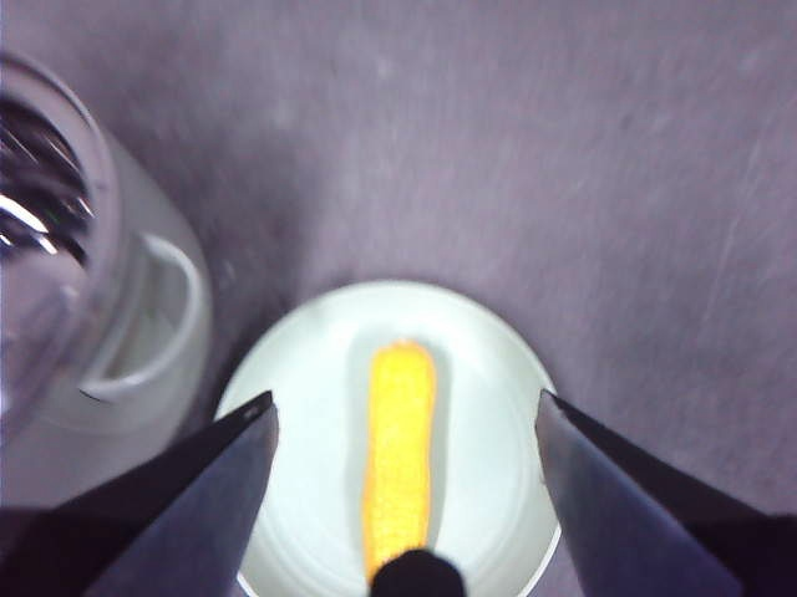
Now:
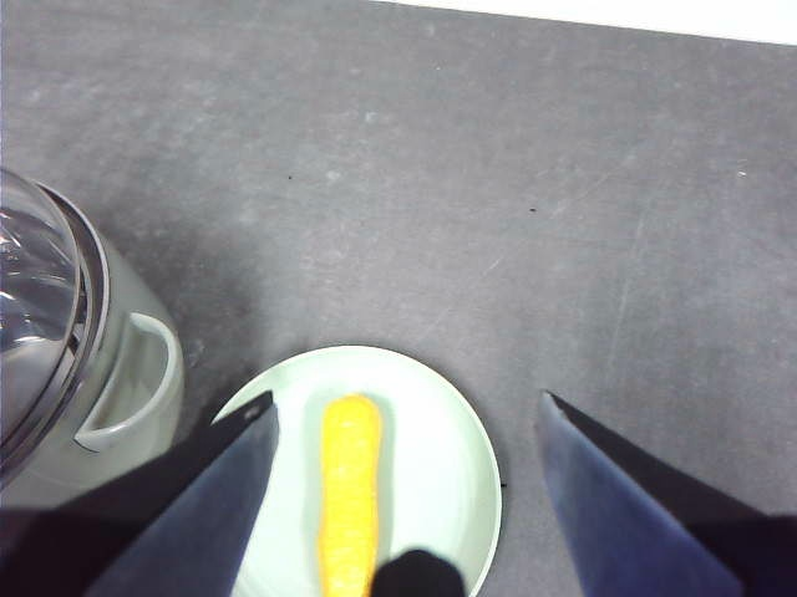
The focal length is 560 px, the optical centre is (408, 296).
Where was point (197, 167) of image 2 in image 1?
[224, 50]
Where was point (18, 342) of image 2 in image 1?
[25, 256]
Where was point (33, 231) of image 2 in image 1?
[33, 131]
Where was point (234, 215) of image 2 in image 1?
[268, 114]
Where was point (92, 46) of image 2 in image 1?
out of view
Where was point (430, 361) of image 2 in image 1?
[492, 303]
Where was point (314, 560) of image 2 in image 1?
[355, 521]
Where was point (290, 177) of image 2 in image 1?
[334, 68]
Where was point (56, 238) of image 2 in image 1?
[57, 139]
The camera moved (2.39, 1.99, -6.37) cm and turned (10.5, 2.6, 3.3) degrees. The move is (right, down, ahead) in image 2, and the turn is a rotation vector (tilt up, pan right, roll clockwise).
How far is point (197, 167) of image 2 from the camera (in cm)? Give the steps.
Match in image 1: (224, 50)
Lens distortion: small
Without the rotation = (224, 50) rotated by (-10.5, -2.6, -3.3) degrees = (197, 173)
Parallax in y = 173 - 167 = 6 px, too small to triangulate
Depth ≈ 52.6 cm
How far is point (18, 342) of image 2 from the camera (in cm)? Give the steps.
Match in image 1: (25, 256)
Lens distortion: small
Without the rotation = (25, 256) rotated by (-10.5, -2.6, -3.3) degrees = (-15, 383)
Parallax in y = 383 - 342 = 41 px
Pixels from centre = 383 - 296 = 87 px
Depth = (focal length × move down - pixels from centre × move ahead) / parallax = (560 × 1.99 - 87 × (-6.37)) / 41 = (1114.4 - (-554.19)) / 41 = 1668.59 / 41 = 40.7 cm
